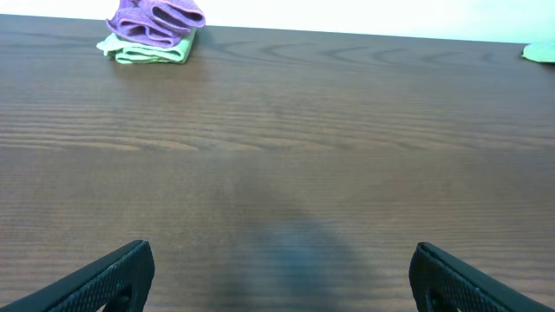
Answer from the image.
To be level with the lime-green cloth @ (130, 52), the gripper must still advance 37.1 centimetres.
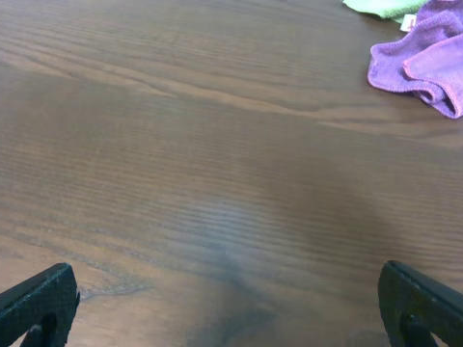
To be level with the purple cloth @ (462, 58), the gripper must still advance 29.8 centimetres.
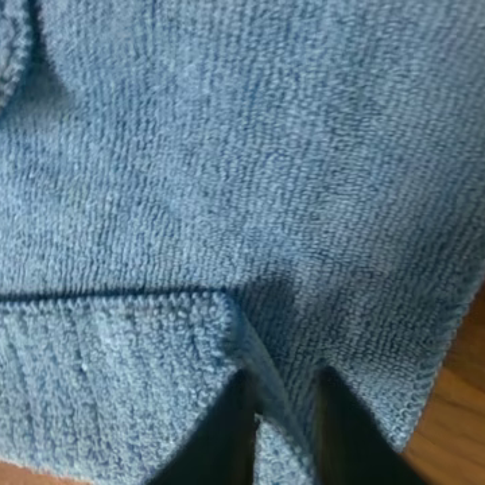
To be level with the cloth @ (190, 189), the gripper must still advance 2.6 centimetres.
